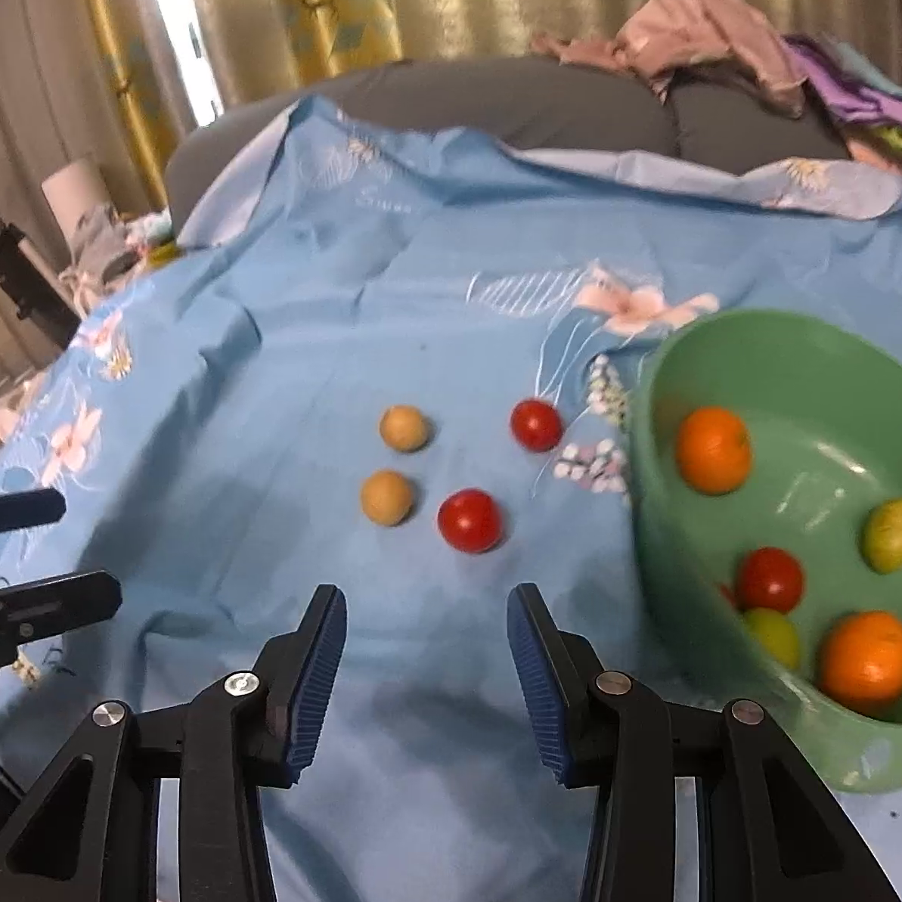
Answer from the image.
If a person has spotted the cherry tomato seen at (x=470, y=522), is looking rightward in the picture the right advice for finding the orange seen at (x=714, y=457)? yes
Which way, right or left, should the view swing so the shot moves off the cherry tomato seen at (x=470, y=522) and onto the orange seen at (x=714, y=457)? right
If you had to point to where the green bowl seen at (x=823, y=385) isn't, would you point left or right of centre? left
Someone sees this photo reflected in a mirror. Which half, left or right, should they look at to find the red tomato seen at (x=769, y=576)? left
